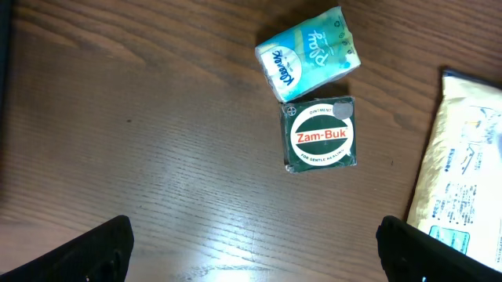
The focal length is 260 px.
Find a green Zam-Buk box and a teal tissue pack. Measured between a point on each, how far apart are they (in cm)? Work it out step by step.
Green Zam-Buk box: at (318, 125), depth ≈ 22.3 cm
Teal tissue pack: at (307, 56), depth ≈ 20.2 cm
Offset in the image plane ≈ 5.6 cm
Depth offset = 22.3 − 20.2 = 2.1 cm
Straight-line distance = √(offset in the image plane² + depth offset²) = √(5.6² + 2.1²) = 6.0 cm
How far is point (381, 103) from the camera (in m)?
0.245
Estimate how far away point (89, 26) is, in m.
0.221
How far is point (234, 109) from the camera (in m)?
0.241
